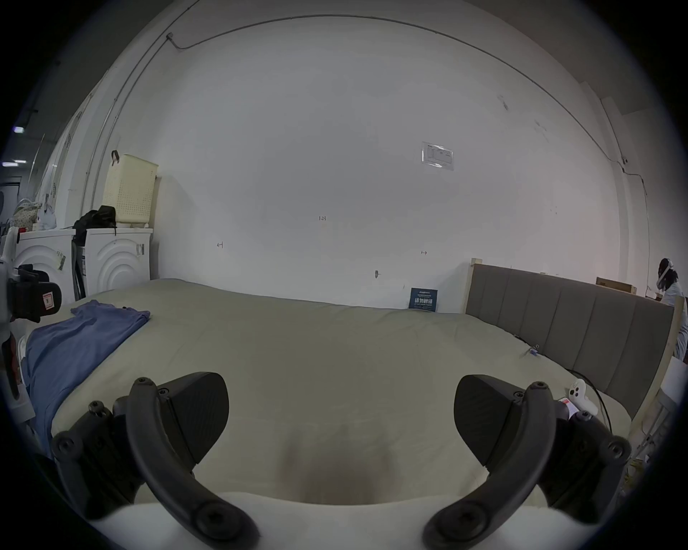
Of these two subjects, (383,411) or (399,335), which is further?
(399,335)

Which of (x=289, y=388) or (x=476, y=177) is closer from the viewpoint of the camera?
(x=289, y=388)

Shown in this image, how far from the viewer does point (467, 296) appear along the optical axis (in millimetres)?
1095

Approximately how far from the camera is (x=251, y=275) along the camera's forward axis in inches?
44.40

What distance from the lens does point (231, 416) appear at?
0.261 metres

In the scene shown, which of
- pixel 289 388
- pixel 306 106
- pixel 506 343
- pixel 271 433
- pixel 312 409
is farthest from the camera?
pixel 306 106

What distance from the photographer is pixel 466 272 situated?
3.745 feet

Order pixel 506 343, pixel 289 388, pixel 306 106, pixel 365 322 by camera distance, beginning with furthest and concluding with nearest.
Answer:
pixel 306 106
pixel 365 322
pixel 506 343
pixel 289 388

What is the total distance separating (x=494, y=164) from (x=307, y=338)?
5.275 feet

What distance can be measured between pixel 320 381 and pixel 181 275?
4.301 ft

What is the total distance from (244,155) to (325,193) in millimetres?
595

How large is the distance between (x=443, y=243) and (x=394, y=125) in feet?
2.623

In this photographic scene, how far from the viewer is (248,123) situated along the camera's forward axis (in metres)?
0.994

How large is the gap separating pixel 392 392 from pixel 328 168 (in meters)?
1.114

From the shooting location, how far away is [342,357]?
533 mm

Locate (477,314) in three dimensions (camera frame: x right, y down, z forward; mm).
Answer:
(713, 210, 929)

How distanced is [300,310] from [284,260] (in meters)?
0.366

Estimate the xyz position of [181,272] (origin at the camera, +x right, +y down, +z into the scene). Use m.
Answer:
(-1.131, -0.022, 1.116)

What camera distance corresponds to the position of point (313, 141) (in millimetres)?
1033

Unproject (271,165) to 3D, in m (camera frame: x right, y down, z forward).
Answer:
(-0.433, -0.650, 1.047)

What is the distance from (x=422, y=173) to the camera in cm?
106.9

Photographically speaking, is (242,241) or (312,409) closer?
(312,409)

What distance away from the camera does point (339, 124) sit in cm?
101.9
